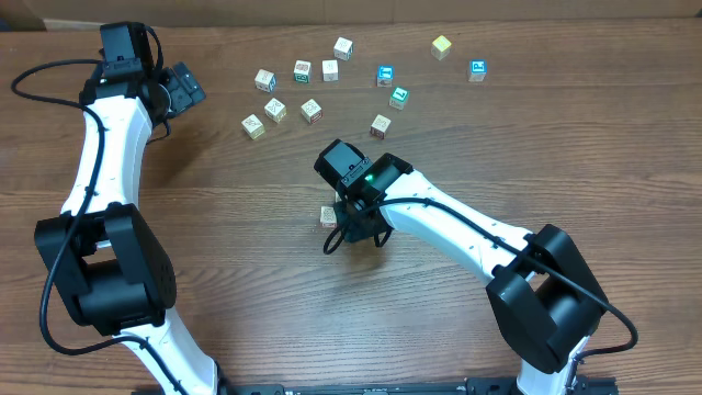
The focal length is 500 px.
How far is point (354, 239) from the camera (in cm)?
77.7
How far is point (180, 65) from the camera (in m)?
0.809
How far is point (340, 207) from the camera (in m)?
0.788
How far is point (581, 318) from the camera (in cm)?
48.1
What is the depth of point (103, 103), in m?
0.583
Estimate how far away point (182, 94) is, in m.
0.790
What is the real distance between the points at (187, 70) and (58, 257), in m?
0.432
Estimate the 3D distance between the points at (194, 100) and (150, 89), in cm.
18.8
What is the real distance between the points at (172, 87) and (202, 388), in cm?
45.2
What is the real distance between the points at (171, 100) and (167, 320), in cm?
37.3
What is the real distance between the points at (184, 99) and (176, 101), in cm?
1.4
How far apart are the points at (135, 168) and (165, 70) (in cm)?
28.3
